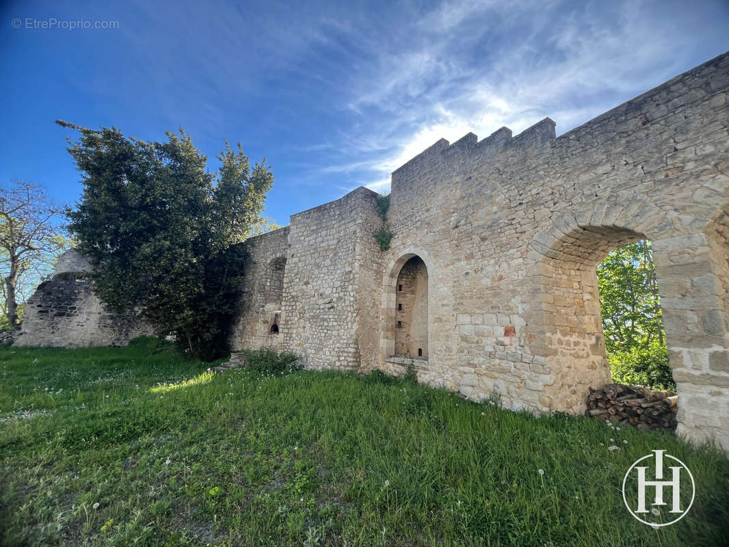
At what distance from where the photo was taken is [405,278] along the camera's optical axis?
848 cm

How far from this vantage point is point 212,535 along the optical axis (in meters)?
2.24

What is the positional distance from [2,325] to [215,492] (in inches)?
951

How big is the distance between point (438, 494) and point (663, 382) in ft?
23.2

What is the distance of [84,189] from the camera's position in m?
9.03

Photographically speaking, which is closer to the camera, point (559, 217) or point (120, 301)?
point (559, 217)

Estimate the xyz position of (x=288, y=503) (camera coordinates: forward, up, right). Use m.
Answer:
(2.55, -2.11, -0.69)

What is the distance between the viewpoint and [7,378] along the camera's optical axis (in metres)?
6.87

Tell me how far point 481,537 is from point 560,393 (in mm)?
3323

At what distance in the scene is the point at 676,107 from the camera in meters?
3.72

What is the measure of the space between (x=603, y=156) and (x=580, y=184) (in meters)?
0.47

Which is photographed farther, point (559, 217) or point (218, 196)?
point (218, 196)

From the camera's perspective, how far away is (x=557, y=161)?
191 inches

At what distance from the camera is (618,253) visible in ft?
33.2

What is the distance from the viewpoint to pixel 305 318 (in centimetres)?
882

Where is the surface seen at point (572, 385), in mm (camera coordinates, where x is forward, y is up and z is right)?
(4660, -1867, 3465)

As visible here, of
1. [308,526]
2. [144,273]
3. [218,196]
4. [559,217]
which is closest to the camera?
[308,526]

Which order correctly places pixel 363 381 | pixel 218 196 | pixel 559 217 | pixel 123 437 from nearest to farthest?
pixel 123 437 < pixel 559 217 < pixel 363 381 < pixel 218 196

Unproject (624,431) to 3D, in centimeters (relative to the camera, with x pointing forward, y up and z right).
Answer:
(363, -205, 338)

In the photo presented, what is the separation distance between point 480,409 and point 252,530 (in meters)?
3.78

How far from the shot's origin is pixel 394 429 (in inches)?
153

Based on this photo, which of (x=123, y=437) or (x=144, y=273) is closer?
(x=123, y=437)

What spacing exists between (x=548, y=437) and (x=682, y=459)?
1.15 metres
